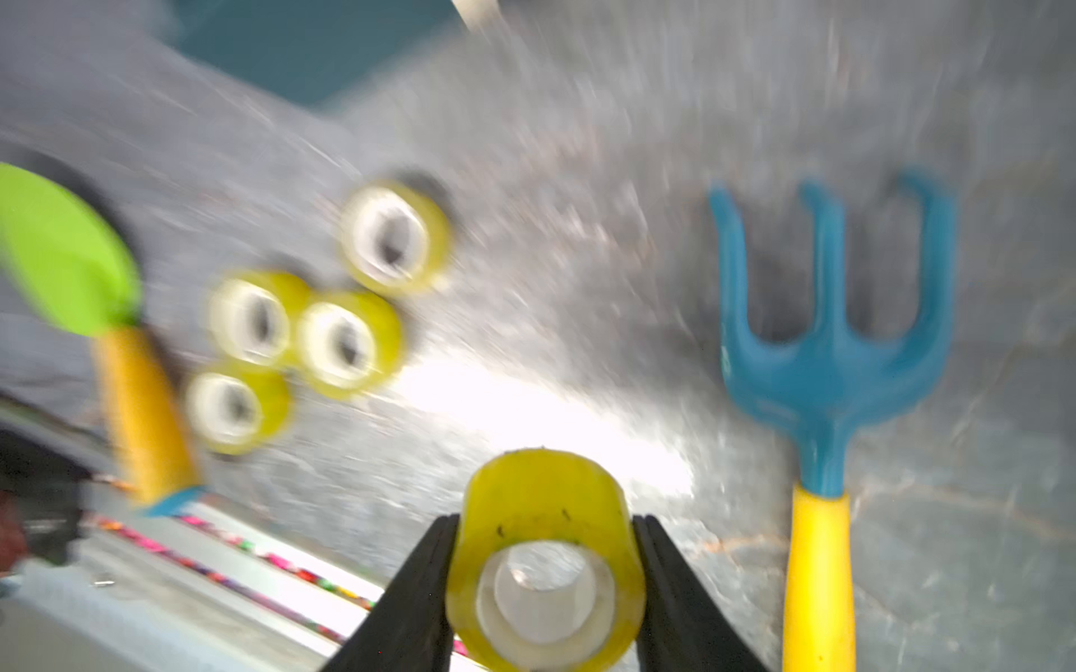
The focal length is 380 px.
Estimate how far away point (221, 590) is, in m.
0.239
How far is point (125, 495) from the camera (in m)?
0.244
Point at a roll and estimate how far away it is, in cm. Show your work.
Location: (543, 495)
Endpoints: (452, 559), (640, 561)
Size in pixels = √((640 - 452)² + (561 - 559)²) = 188 px
Physical size ≈ 3.7 cm
Distance from the camera = focal length × physical size / size in pixels = 380 × 3.7 / 188 = 7.5 cm
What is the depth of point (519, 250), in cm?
17.4
